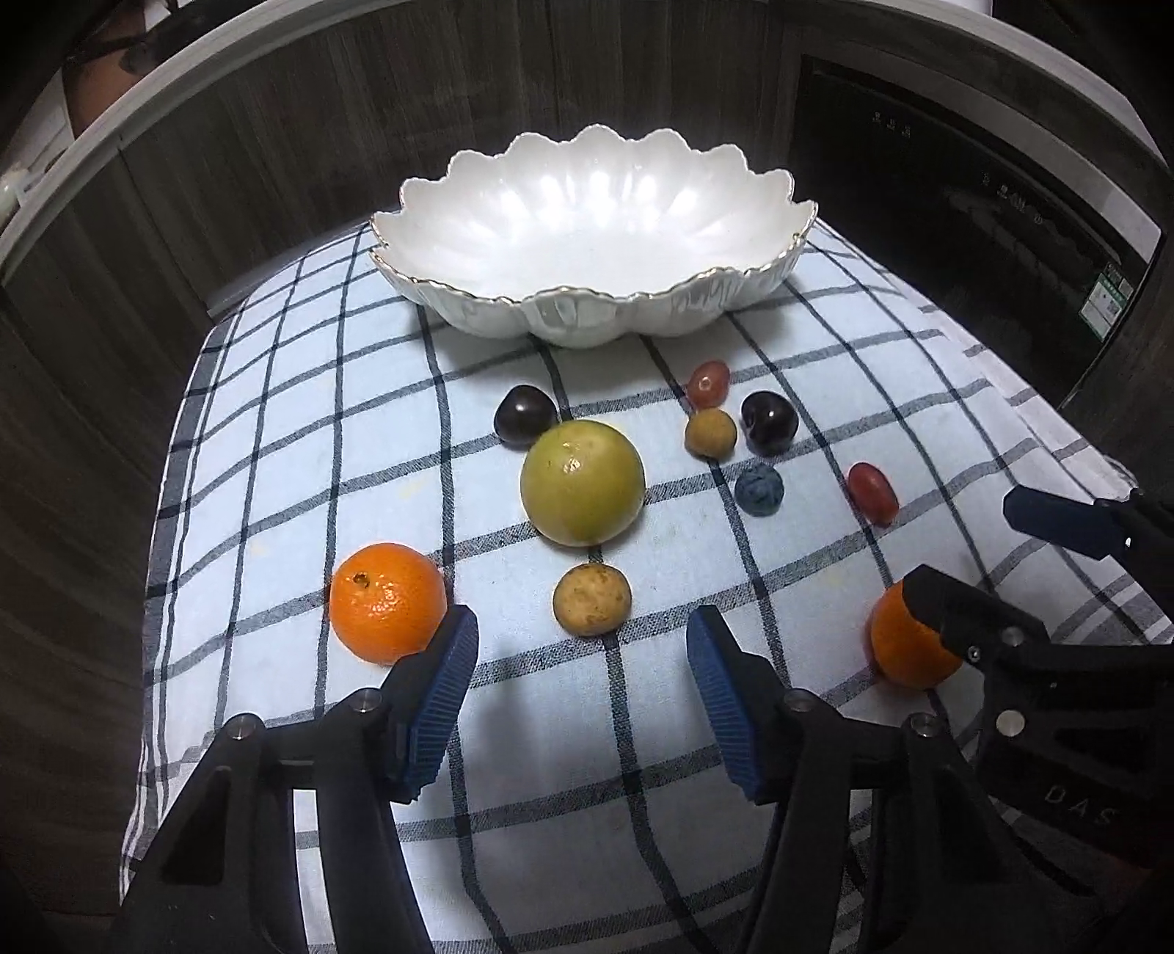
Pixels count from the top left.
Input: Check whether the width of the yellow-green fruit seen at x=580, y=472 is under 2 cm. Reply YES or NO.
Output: NO
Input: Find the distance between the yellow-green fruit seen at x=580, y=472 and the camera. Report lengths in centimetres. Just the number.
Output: 16
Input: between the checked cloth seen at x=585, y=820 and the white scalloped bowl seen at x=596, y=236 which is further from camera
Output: white scalloped bowl
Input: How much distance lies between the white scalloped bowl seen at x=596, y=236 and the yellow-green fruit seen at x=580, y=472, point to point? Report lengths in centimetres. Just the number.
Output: 24
